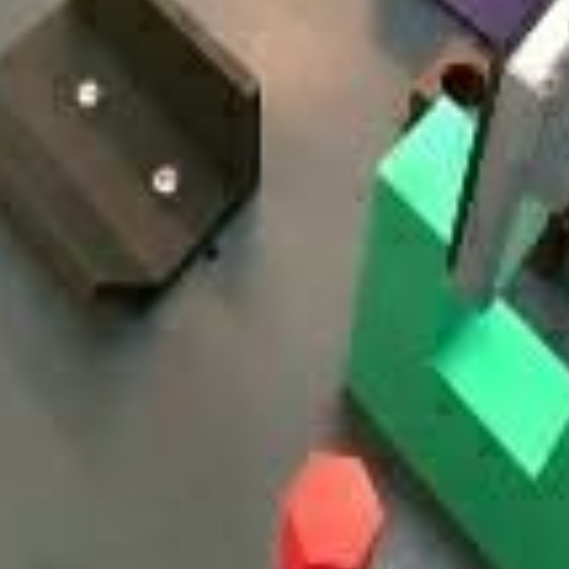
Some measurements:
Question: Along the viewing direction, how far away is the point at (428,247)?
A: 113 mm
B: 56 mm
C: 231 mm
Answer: C

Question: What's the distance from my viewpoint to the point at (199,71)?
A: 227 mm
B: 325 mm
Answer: B

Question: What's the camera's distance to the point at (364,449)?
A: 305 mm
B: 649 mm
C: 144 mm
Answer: A

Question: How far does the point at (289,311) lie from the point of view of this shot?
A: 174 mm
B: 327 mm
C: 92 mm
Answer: B

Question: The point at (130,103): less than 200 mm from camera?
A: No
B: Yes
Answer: A

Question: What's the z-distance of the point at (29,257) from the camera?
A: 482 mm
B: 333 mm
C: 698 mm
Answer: B

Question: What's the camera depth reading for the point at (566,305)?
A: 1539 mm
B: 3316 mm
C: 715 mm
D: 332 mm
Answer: D

